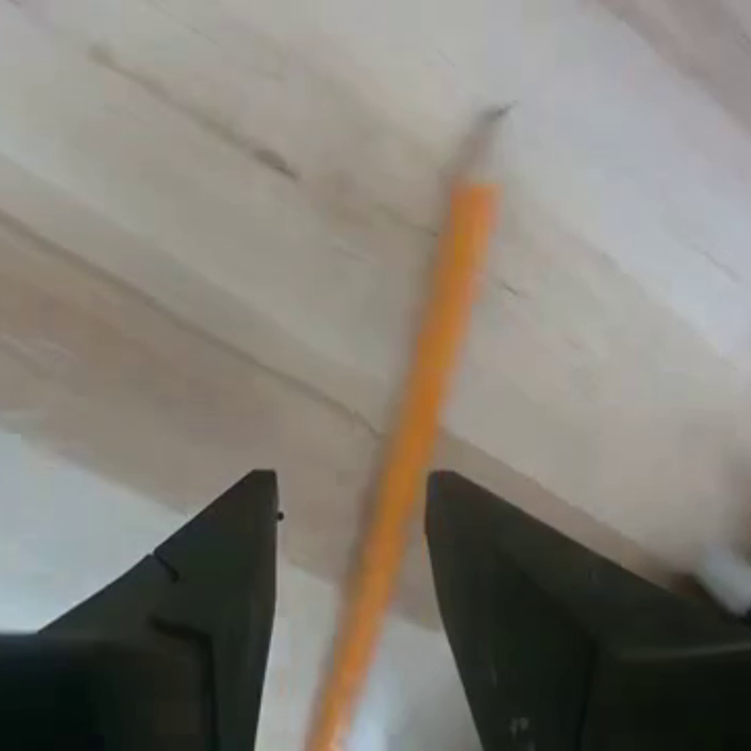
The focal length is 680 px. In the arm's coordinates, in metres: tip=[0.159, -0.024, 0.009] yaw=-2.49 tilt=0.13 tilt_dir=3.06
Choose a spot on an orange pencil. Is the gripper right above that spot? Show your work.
Orange pencil: at (414, 451)
Spot straight below the gripper: (328, 421)
Gap right in the image ~ 0.018 m
Gap up in the image ~ -0.008 m
Image right, in the arm's axes = (cos(yaw), sin(yaw)) = (cos(-2.49), sin(-2.49)) = (-0.795, -0.606)
Image up, in the arm's axes = (-sin(yaw), cos(yaw)) = (0.606, -0.795)
Move = gap right * image right + gap up * image up = 0.018 * (-0.795, -0.606) + (-0.008) * (0.606, -0.795) = (-0.019, -0.005) m
New position = tip + move = (0.159, -0.024) + (-0.019, -0.005) = (0.140, -0.029) m
Distance to move = sqrt((-0.019)**2 + (-0.005)**2) = 0.01965 m
Lined up (within 0.02 m)? 0.01965 < 0.02, so yes
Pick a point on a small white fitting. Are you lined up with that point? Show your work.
Small white fitting: at (739, 574)
Spot straight below the gripper: (328, 421)
Gap right in the image ~ 0.097 m
Gap up in the image ~ -0.044 m
Image right, in the arm's axes = (cos(yaw), sin(yaw)) = (cos(-2.49), sin(-2.49)) = (-0.795, -0.606)
Image up, in the arm's axes = (-sin(yaw), cos(yaw)) = (0.606, -0.795)
Move = gap right * image right + gap up * image up = 0.097 * (-0.795, -0.606) + (-0.044) * (0.606, -0.795) = (-0.104, -0.024) m
New position = tip + move = (0.159, -0.024) + (-0.104, -0.024) = (0.055, -0.048) m
Distance to move = sqrt((-0.104)**2 + (-0.024)**2) = 0.107 m
Lined up (within 0.02 m)? 0.107 >= 0.02, so no
